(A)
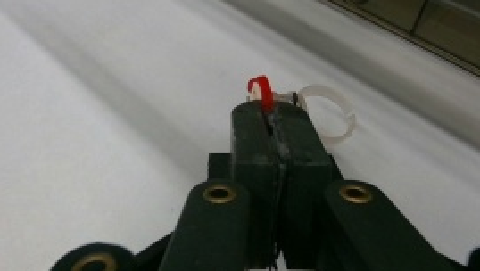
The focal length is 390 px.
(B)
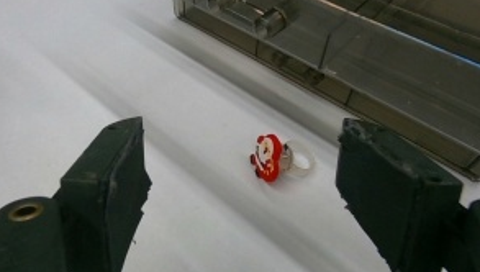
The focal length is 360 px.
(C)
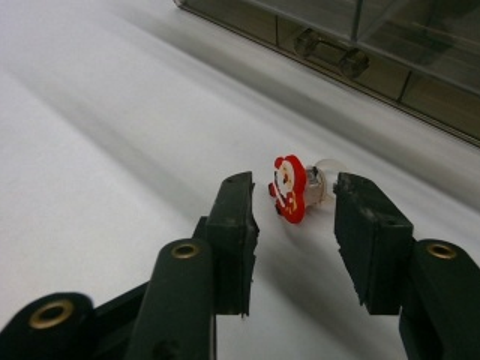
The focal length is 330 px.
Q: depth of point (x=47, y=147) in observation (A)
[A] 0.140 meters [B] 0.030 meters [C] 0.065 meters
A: A
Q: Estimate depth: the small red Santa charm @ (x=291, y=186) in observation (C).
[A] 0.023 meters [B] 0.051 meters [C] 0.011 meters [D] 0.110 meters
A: D
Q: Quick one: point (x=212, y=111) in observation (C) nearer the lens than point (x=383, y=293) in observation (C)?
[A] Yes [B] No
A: B
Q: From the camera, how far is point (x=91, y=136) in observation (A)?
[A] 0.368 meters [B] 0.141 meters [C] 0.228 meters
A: B
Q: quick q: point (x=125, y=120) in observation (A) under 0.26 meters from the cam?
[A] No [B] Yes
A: B
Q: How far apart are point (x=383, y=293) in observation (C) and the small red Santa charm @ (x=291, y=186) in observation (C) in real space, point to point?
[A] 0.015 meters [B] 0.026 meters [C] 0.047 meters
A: C
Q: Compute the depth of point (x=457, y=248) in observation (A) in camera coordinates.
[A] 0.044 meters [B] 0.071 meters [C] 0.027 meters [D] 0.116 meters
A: D
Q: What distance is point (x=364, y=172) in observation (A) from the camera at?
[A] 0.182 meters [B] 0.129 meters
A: B
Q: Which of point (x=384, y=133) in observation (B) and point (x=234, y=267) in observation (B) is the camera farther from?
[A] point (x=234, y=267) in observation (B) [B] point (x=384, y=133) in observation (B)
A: A
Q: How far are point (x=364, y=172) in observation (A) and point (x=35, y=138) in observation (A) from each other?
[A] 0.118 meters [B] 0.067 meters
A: A
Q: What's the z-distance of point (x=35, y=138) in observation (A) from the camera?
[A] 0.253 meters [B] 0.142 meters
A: B
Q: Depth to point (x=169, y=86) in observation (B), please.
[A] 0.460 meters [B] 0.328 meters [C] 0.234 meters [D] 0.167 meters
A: C
